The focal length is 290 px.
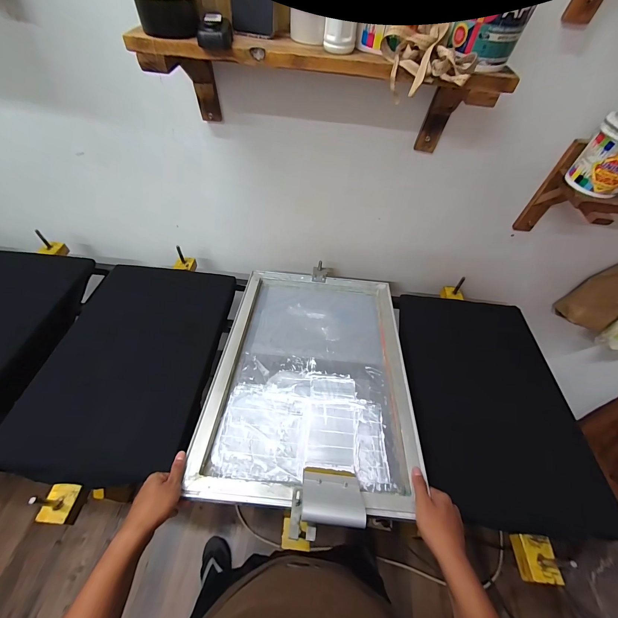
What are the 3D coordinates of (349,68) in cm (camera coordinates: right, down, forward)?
(6.9, -40.7, 48.8)

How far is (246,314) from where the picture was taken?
2.724ft

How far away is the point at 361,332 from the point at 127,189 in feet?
3.369

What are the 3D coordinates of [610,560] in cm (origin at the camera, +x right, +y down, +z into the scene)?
(86.6, 72.2, 82.9)

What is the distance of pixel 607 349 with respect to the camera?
1.048m

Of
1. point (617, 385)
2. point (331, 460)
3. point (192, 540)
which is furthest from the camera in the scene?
point (192, 540)

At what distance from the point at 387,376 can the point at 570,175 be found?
2.014 ft

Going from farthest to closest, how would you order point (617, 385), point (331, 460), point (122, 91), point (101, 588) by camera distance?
point (617, 385) → point (122, 91) → point (331, 460) → point (101, 588)

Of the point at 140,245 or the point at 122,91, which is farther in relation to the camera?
the point at 140,245

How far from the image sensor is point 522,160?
0.758 meters

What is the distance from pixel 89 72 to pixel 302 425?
113.9 centimetres

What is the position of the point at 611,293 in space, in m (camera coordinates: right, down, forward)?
(1.035, -0.053, 0.988)

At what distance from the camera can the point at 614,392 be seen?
105.9cm

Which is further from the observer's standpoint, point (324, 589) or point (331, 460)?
point (331, 460)

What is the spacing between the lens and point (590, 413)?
1.106 m

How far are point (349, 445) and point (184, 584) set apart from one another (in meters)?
1.104

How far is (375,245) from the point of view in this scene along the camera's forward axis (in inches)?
44.54

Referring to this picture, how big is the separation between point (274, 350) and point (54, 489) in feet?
1.757

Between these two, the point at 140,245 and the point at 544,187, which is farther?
the point at 140,245

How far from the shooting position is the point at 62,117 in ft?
3.024

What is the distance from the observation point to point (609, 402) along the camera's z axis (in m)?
1.080

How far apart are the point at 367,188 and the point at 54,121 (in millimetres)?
1043

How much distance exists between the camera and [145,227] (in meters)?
1.187
